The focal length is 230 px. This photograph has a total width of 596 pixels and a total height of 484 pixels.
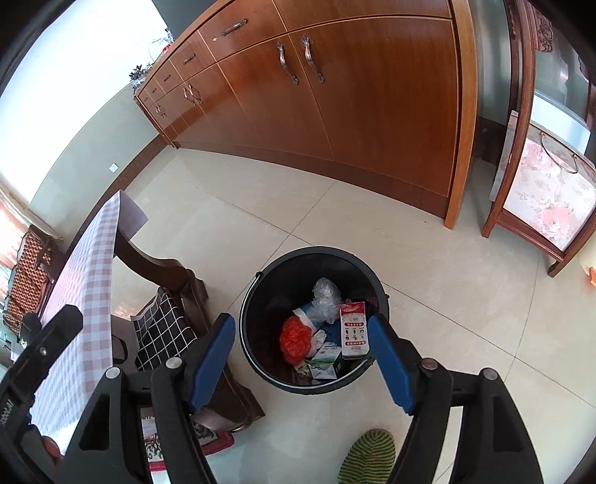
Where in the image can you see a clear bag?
(325,298)

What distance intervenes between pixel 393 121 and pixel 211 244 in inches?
30.93

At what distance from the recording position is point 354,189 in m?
0.775

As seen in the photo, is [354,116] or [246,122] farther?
[246,122]

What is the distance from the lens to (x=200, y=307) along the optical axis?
0.616 m

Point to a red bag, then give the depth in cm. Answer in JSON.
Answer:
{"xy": [295, 339], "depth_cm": 42.5}

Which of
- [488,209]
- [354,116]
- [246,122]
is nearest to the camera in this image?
[354,116]

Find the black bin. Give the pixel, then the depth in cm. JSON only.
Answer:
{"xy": [260, 294], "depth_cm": 41.6}

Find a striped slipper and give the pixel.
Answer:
(369, 459)

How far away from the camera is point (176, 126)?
1.363 m

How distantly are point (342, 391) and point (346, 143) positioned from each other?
0.674 meters

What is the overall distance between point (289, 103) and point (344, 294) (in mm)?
588

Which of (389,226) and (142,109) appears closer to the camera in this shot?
(389,226)

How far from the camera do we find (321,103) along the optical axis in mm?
529

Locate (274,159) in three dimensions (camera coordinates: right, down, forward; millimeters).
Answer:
(-118, -449, 982)

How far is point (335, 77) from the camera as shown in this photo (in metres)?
0.422

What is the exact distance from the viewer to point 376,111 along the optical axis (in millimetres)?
446

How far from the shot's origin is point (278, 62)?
1.514ft

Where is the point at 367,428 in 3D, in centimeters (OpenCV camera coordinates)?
(15.4, 39.7, 40.2)

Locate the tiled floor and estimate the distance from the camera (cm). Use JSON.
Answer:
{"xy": [447, 298], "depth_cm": 49.2}

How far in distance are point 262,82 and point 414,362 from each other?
79.6cm

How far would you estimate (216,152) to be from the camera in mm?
1356
